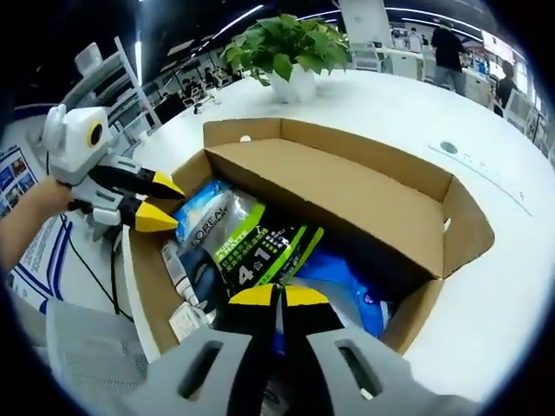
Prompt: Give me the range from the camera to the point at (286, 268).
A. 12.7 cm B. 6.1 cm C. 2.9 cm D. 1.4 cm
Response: A

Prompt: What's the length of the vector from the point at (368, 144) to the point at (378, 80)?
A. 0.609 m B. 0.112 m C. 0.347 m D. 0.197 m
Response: A

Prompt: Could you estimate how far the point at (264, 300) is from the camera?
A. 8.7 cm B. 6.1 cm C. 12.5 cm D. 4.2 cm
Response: A

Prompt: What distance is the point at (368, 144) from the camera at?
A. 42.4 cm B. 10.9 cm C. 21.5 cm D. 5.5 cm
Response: C

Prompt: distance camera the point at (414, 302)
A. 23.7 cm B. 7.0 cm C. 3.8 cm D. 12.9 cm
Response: B

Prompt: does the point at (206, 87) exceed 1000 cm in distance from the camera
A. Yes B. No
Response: B

